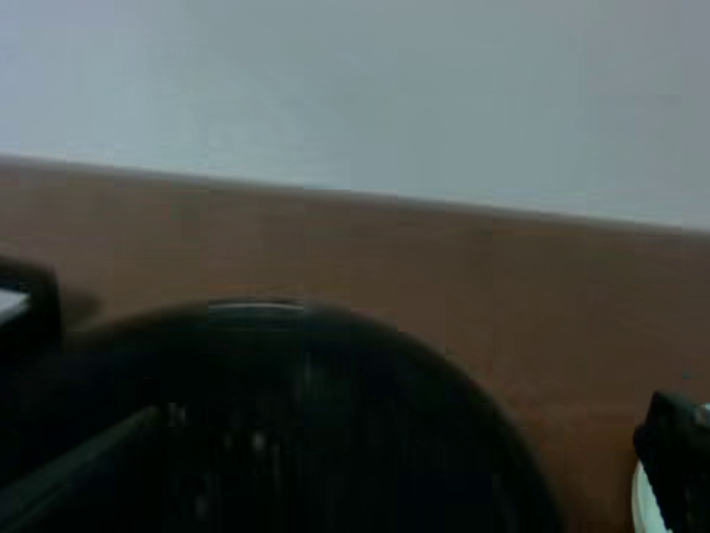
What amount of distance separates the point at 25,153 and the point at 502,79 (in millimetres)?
655

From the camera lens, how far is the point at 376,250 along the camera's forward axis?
50.4cm

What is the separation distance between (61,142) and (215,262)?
37.2 centimetres

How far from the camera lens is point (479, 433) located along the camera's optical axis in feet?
0.97

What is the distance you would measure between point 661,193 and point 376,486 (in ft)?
1.68

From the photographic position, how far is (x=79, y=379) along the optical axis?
0.33 metres

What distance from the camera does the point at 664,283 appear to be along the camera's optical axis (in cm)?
44.8

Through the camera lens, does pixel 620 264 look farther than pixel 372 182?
No

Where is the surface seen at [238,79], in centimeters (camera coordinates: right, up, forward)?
(-13.9, 22.5, 58.7)

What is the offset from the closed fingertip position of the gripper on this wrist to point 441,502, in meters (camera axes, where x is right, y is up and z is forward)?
(0.039, -0.093, 0.162)

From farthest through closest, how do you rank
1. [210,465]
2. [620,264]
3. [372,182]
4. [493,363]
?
[372,182] → [620,264] → [493,363] → [210,465]

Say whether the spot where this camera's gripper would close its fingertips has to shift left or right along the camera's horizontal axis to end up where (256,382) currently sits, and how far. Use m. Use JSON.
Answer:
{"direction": "left", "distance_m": 0.074}

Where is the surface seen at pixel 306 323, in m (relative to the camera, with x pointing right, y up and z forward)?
(-0.036, -0.044, 0.374)

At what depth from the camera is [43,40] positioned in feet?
2.03

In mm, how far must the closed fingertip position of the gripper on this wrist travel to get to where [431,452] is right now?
207

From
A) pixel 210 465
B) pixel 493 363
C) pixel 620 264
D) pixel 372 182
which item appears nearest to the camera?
pixel 210 465

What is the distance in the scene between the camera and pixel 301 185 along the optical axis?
638 millimetres

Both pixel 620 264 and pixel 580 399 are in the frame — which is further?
pixel 620 264

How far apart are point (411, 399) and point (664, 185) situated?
1.487ft

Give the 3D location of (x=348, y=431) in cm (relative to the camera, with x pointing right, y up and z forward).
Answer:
(-0.4, -10.2, 29.8)

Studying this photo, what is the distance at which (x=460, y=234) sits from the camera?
540 mm

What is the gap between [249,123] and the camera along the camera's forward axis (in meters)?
0.61

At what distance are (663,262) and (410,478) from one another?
0.39 m

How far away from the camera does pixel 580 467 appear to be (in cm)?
27.7

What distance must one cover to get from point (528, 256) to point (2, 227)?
566 mm

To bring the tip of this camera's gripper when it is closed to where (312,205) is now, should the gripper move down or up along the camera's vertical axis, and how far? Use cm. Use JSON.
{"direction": "up", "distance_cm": 11.1}
